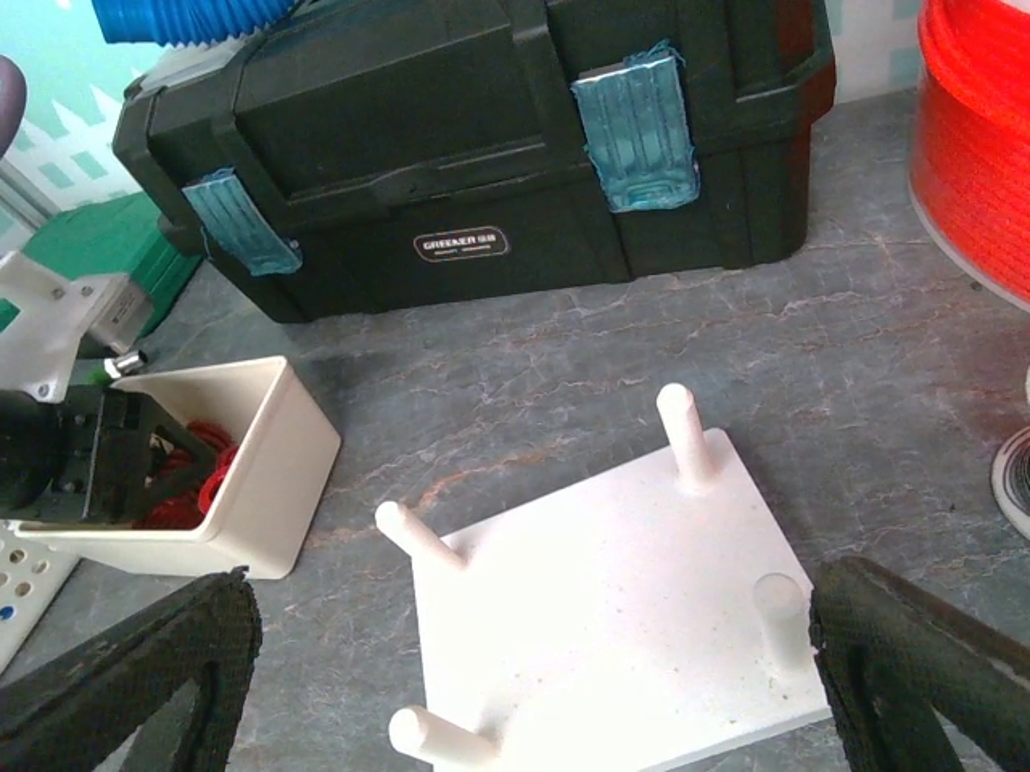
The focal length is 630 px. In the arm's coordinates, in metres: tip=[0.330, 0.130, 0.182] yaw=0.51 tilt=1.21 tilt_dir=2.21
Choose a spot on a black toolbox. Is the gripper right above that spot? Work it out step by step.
Black toolbox: at (395, 132)
Going straight down, the gripper lands: below the image
Gap right in the image ~ -0.075 m
Gap up in the image ~ 0.251 m
Image right, in the arm's axes = (cos(yaw), sin(yaw)) = (cos(0.51), sin(0.51)) = (0.873, 0.488)
Image up, in the arm's axes = (-sin(yaw), cos(yaw)) = (-0.488, 0.873)
Move = gap right * image right + gap up * image up = -0.075 * (0.873, 0.488) + 0.251 * (-0.488, 0.873) = (-0.188, 0.183) m
New position = tip + move = (0.330, 0.130) + (-0.188, 0.183) = (0.142, 0.313) m
Distance to move = sqrt((-0.188)**2 + 0.183**2) = 0.262 m
Lined up (within 0.02 m)? 0.262 >= 0.02, so no
